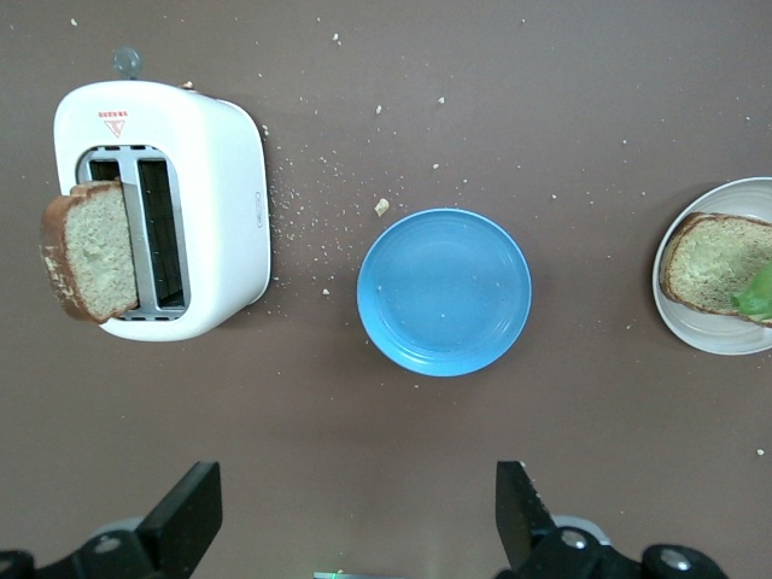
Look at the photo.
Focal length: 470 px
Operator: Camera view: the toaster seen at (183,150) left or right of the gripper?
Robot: left
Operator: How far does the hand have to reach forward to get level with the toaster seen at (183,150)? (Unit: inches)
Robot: 8.9
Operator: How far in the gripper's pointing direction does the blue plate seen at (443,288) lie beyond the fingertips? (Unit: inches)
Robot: 15.4
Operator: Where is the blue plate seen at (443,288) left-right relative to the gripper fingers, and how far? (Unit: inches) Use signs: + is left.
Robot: -2.8
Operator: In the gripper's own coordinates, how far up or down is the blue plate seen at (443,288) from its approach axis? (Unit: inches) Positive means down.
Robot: -1.4
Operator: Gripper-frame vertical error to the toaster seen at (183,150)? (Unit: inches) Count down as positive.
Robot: -6.3
